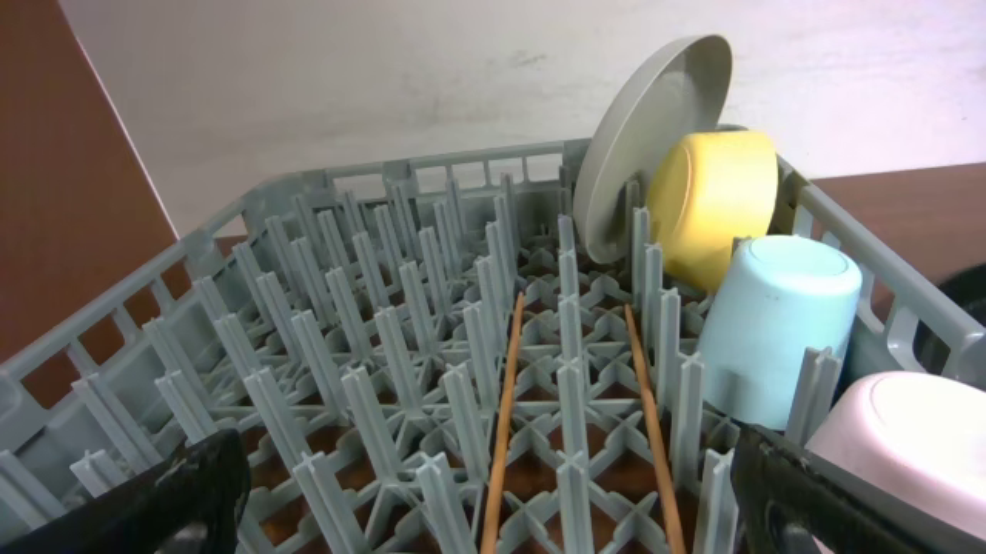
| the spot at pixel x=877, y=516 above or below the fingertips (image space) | below |
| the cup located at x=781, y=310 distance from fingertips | 20cm |
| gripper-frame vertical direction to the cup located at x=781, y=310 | down |
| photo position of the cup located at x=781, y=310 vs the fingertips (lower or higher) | higher |
